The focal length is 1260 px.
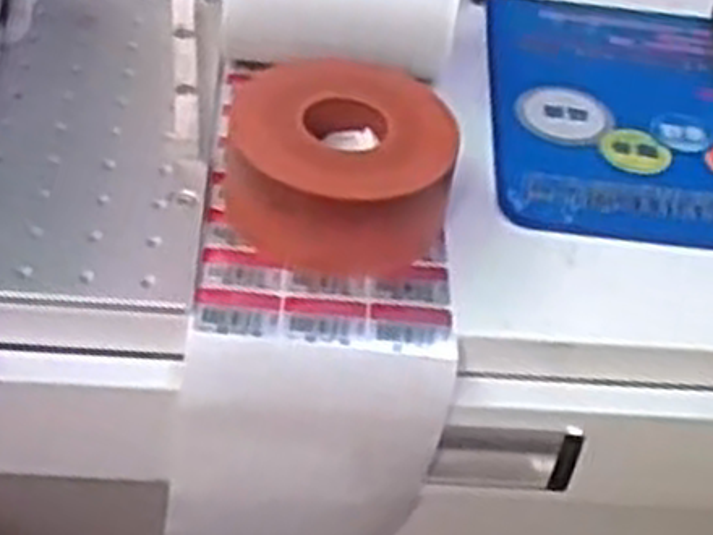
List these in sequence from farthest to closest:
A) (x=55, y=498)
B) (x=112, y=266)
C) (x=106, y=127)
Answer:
(x=55, y=498) → (x=106, y=127) → (x=112, y=266)

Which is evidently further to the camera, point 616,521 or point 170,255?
point 616,521

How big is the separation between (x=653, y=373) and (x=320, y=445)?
0.479ft

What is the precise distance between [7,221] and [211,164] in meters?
0.10

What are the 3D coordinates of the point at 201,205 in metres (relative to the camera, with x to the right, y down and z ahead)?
(-0.068, -0.027, 0.553)

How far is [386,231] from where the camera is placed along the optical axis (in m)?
0.53

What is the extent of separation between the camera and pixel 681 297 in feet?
1.82

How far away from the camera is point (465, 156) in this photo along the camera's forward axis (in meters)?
0.60

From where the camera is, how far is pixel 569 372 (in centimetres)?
53.4

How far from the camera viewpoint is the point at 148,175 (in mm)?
564

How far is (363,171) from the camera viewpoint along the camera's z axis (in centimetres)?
52.5

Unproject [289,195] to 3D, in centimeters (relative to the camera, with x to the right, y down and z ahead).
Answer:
(-2.7, -2.9, 50.8)

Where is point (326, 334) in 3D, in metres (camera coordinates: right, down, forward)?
(-0.012, 0.027, 0.512)

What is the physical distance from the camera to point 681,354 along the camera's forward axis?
0.54 metres

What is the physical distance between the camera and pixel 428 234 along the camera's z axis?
55.5 centimetres

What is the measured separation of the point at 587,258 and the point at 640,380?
61 millimetres

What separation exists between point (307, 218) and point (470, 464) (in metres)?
0.14

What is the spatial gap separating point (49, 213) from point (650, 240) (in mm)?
270

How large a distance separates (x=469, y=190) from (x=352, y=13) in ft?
0.35

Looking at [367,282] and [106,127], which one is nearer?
[367,282]

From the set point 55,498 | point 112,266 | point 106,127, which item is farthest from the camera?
point 55,498

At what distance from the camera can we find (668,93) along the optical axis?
66.7cm

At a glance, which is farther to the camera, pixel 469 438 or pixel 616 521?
pixel 616 521
